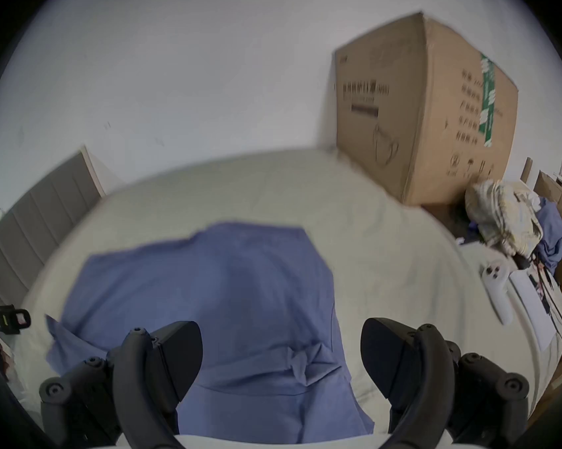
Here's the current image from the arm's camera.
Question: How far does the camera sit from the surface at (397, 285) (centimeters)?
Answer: Approx. 33.4 cm.

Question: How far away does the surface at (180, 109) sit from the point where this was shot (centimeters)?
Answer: Approx. 77.4 cm.

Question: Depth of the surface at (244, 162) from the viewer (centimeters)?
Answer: Approx. 98.0 cm.

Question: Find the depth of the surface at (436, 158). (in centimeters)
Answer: Approx. 37.2 cm.

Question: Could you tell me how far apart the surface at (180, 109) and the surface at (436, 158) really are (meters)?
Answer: Approx. 1.088 m.

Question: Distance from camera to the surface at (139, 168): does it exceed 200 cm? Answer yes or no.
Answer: No.

